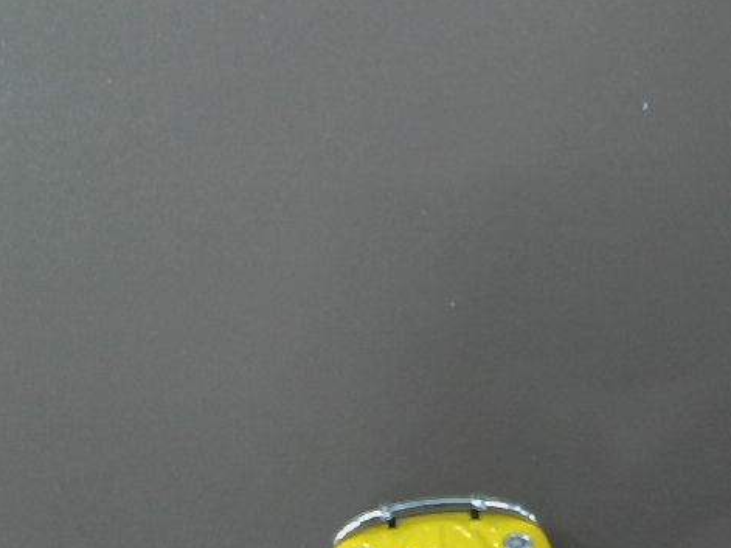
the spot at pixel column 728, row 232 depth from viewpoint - 18.3 cm
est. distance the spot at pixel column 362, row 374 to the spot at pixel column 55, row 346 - 7.6 cm
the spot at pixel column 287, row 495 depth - 17.4 cm
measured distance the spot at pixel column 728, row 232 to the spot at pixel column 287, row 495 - 13.0 cm
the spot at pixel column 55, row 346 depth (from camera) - 18.0 cm
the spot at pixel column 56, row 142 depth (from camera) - 18.9 cm
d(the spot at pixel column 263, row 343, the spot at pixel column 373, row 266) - 3.4 cm
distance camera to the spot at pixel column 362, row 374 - 17.8 cm
